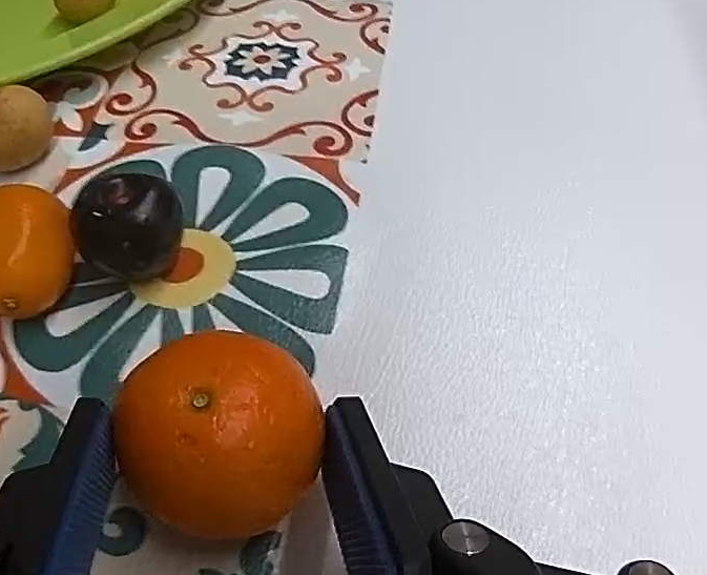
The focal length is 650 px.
[INFO] 3D distance between the large orange at <221, 432> and point <367, 454>: 0.9 inches
[INFO] the large orange at <221, 432> z-depth: 4.1 inches
[INFO] spatial distance point <635, 55> to point <553, 198>: 3.6 inches
[INFO] depth at point <367, 454>: 4.0 inches
[INFO] depth of point <553, 198>: 7.2 inches
[INFO] point <362, 225> depth (from camera): 6.9 inches
[INFO] far object point <642, 278> vs point <589, 413>: Point <642, 278>
[INFO] point <635, 55> rearward offset from point <574, 211>: 1.8 inches
